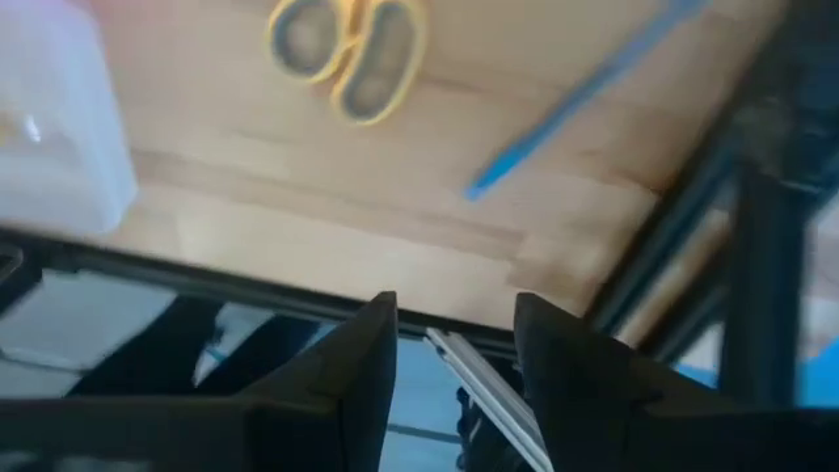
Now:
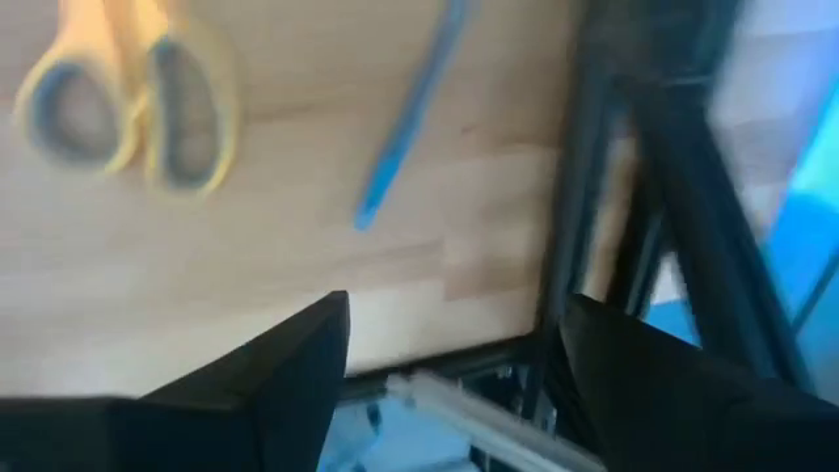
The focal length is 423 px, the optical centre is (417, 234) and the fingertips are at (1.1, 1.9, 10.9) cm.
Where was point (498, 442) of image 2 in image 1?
[495, 409]
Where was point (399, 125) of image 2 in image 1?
[537, 127]
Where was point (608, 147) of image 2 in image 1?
[705, 213]
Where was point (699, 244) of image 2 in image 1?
[746, 329]
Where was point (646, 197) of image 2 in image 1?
[719, 268]
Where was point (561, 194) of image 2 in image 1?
[644, 237]
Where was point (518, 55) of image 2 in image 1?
[663, 107]
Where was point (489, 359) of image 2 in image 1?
[505, 345]
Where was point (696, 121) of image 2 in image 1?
[795, 223]
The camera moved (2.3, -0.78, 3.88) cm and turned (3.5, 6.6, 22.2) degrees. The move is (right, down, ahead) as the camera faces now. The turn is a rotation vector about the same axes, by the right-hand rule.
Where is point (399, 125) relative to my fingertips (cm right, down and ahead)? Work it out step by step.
Same point in image 1: (537, 127)
Lens distortion: small
Corrected for the turn = (537, 127) rotated by (-3.5, -6.6, -22.2) degrees = (443, 129)
Shift in x = 443 − 399 = 44 px
Pixels from centre = 443 − 417 = 26 px
Depth = (focal length × move right − pixels from centre × move ahead) ÷ shift = (423 × 2.3 − 26 × 3.88) ÷ 44 = (972.9 − 100.88) ÷ 44 = 872.02 ÷ 44 = 19.8 cm
Right of the camera = (x − centre x) × depth ÷ focal length = (399 − 417) × 19.8 ÷ 423 = -0.8 cm
Down from the camera = (y − centre y) × depth ÷ focal length = (125 − 234) × 19.8 ÷ 423 = -5.1 cm
From the fingertips = (right, down, depth) − fingertips = (-0.8, -5.1, 19.8) − (1.1, 1.9, 10.9) = (-1.9, -7.0, 8.9) cm
Between the fingers? no
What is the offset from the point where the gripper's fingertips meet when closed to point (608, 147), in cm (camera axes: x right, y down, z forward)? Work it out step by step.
Same point in image 1: (705, 213)
Lens distortion: small
Corrected for the turn = (705, 213) rotated by (-3.5, -6.6, -22.2) degrees = (616, 148)
Shift in x = 616 − 608 = 8 px, too small to triangulate
Estimated depth ≈ 20.7 cm
Right of the camera = (x − centre x) × depth ÷ focal length = (608 − 417) × 20.7 ÷ 423 = 9.3 cm
Down from the camera = (y − centre y) × depth ÷ focal length = (147 − 234) × 20.7 ÷ 423 = -4.3 cm
From the fingertips = (right, down, depth) − fingertips = (9.3, -4.3, 20.7) − (1.1, 1.9, 10.9) = (8.2, -6.2, 9.8) cm
Between the fingers? no
